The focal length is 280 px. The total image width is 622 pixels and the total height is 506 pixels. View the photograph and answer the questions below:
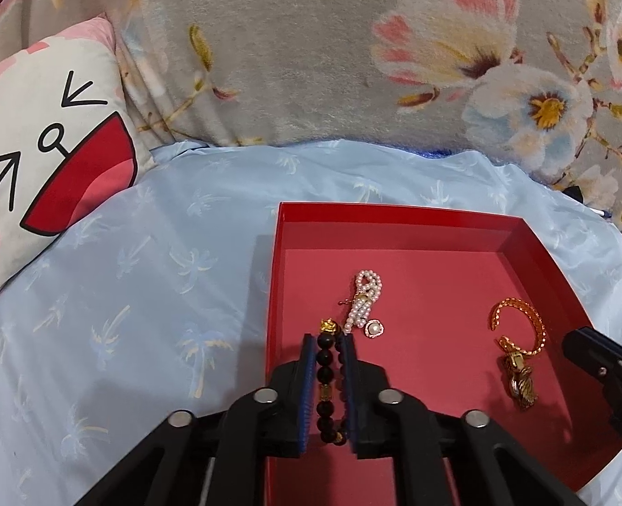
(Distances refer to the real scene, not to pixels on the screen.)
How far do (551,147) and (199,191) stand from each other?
0.505 metres

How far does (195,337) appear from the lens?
0.182 m

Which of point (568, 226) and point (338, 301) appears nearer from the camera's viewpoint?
point (338, 301)

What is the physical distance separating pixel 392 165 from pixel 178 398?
0.320m

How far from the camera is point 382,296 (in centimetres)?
21.3

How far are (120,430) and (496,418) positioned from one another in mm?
252

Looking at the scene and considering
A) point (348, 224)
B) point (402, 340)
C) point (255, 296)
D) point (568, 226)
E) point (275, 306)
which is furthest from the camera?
point (568, 226)

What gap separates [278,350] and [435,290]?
5.48 inches

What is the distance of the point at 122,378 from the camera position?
151 millimetres

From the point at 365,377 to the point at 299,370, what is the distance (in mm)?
21

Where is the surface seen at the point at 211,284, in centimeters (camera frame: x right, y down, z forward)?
(-8.0, 2.4, 21.4)

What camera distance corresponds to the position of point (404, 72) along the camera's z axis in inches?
11.21

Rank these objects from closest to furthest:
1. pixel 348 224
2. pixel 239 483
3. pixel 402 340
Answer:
pixel 239 483, pixel 402 340, pixel 348 224

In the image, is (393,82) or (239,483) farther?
(393,82)

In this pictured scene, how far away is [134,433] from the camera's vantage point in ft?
0.408

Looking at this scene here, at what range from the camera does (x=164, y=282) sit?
21.4 cm

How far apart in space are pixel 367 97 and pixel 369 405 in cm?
35.9

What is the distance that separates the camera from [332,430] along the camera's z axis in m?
0.095

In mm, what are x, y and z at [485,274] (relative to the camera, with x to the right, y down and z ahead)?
(167, 19, 233)

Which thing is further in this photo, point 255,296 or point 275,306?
point 255,296

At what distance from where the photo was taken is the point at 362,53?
275 mm

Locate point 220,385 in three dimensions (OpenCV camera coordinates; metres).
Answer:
(-0.059, 0.083, 0.158)

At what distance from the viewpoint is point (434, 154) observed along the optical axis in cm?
36.6
